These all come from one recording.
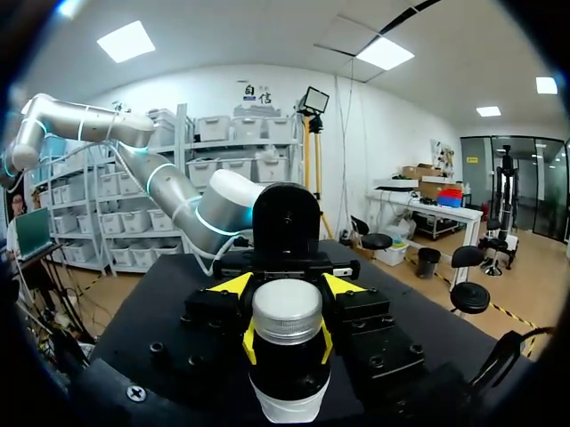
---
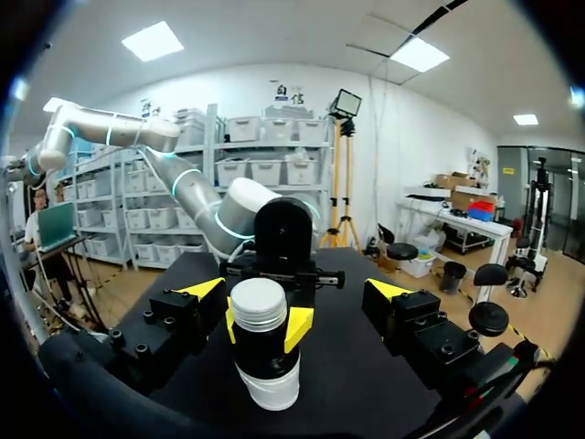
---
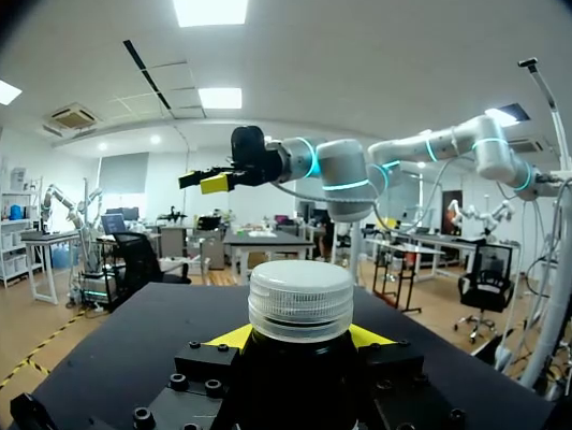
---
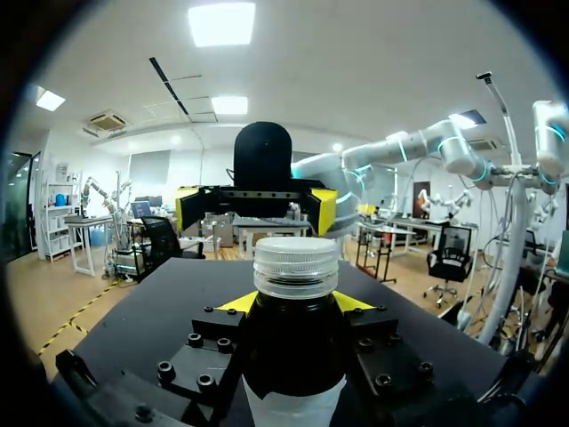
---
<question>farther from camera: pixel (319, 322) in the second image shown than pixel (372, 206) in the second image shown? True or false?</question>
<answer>false</answer>
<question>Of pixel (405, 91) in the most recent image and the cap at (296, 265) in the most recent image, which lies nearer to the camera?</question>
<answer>The cap at (296, 265) in the most recent image, it seems.</answer>
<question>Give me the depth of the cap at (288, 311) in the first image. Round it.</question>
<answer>Looks like 9cm.</answer>
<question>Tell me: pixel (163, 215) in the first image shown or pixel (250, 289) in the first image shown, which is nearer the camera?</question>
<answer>Going with pixel (250, 289) in the first image shown.</answer>
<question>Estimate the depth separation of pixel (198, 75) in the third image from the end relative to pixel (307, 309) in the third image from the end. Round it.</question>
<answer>164cm.</answer>
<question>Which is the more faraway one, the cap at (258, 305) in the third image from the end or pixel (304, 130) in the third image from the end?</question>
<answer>That's pixel (304, 130) in the third image from the end.</answer>
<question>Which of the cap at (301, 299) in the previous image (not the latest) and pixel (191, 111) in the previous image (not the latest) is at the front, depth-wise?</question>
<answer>The cap at (301, 299) in the previous image (not the latest) is closer to the camera.</answer>
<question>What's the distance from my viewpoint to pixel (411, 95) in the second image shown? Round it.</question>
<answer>217cm, roughly.</answer>
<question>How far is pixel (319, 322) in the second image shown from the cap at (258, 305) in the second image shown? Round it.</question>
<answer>It comes to 28cm.</answer>
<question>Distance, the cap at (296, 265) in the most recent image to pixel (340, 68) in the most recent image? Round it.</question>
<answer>Somewhere around 226cm.</answer>
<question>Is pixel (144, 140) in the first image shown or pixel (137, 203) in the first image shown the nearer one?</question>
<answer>Looks like pixel (144, 140) in the first image shown.</answer>
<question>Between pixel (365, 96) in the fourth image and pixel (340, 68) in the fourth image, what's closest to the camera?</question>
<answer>The closer one is pixel (340, 68) in the fourth image.</answer>
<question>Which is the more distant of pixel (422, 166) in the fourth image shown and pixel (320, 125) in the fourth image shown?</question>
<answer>That's pixel (422, 166) in the fourth image shown.</answer>
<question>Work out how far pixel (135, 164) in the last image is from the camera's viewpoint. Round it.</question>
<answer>It's 377cm away.</answer>
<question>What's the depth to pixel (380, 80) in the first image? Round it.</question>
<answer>Maybe 212cm.</answer>
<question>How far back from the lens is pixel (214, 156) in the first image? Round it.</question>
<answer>Estimated at 189cm.</answer>
